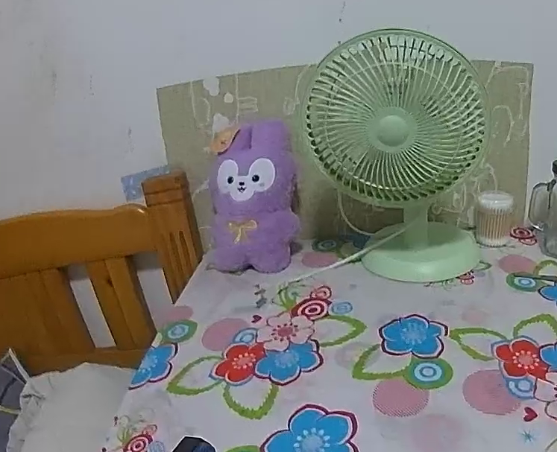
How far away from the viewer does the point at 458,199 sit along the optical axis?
71.0 centimetres

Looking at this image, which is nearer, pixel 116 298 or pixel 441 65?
pixel 441 65

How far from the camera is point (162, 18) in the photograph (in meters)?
0.67

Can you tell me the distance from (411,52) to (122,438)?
485mm

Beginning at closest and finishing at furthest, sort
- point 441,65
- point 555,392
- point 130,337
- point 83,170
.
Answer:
point 555,392 < point 441,65 < point 83,170 < point 130,337

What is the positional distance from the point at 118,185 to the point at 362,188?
455 mm

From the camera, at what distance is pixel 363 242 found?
2.347 feet

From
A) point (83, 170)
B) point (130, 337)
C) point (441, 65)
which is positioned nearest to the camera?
point (441, 65)

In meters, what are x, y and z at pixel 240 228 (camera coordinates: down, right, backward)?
(0.003, -0.055, -0.661)

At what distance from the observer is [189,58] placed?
0.69 m

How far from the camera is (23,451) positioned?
49.1 cm

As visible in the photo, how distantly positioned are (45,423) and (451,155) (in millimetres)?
610

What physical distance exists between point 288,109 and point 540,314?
469 millimetres

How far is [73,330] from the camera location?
34.21 inches

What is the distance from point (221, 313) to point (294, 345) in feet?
0.44

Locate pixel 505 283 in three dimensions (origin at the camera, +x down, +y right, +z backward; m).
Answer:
(0.070, 0.292, -0.537)

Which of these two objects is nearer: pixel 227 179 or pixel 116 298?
pixel 227 179

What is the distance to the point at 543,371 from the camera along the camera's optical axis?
374 millimetres

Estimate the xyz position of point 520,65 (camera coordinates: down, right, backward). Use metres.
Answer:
(-0.270, 0.354, -0.618)

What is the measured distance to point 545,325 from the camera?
17.30 inches

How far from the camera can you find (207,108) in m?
0.72

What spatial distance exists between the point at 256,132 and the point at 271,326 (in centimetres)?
30.2
